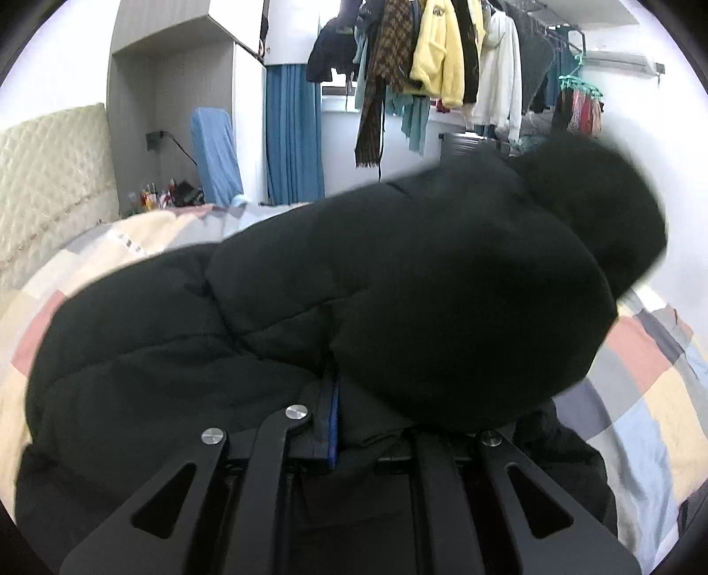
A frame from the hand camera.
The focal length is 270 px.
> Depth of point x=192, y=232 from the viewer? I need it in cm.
57.6 centimetres.
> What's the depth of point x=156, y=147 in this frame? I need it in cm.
93.1 centimetres.
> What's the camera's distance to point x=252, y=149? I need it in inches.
52.6 inches.
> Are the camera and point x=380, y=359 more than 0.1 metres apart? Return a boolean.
False
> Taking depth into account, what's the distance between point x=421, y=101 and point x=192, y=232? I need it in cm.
142.0 centimetres.
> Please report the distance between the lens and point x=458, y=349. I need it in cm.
6.4 centimetres.
